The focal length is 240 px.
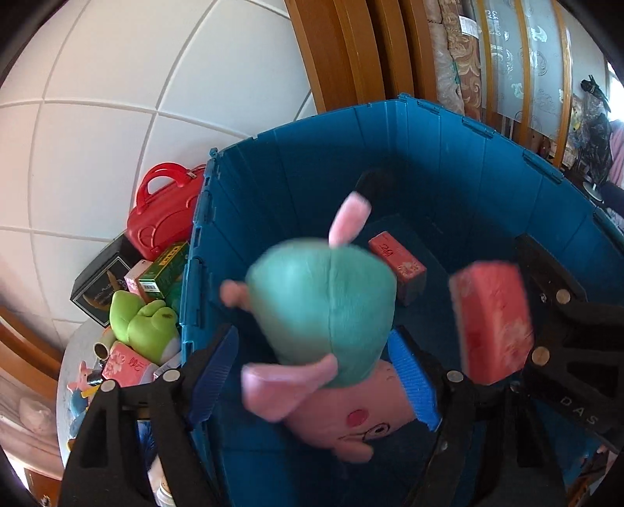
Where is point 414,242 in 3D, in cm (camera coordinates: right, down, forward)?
(23.7, -4.6, 50.6)

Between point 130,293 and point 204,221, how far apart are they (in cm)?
35.8

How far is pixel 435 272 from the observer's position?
44.2 cm

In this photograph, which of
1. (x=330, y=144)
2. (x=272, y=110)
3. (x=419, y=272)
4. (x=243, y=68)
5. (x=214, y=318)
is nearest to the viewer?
(x=214, y=318)

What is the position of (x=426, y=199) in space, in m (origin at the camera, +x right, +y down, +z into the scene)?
(0.237, -0.129, 0.436)

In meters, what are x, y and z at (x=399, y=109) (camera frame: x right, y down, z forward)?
(0.180, -0.310, 0.387)

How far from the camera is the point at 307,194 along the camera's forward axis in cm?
48.4

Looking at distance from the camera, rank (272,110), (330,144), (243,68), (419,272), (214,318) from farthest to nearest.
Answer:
(272,110), (243,68), (330,144), (419,272), (214,318)

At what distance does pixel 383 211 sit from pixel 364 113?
246mm

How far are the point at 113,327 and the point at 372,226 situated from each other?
2.135ft

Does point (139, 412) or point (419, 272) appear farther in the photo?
point (419, 272)

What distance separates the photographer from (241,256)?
27.0 cm

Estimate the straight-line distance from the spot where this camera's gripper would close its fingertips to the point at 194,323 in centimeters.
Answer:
7.6

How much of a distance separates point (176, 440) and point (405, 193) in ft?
1.873

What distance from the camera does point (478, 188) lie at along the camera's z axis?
28.4 cm

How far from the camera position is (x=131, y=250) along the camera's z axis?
0.576 metres

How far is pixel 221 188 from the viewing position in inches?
11.66

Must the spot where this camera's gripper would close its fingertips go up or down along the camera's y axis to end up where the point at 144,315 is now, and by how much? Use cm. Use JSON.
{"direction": "down", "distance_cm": 7.2}

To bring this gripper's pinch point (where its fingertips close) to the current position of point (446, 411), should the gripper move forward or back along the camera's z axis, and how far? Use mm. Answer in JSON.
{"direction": "back", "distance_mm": 76}

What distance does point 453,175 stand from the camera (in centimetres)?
32.9

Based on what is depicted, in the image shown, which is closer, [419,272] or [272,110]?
[419,272]

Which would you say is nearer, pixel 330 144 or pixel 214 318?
pixel 214 318

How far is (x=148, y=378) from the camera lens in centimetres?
31.5

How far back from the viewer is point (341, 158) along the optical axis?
0.450 metres

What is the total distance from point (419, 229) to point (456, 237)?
0.129 meters

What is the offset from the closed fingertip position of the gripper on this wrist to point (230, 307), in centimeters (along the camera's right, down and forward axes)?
(-6.4, 0.1, 5.3)

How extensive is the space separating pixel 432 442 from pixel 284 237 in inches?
19.61
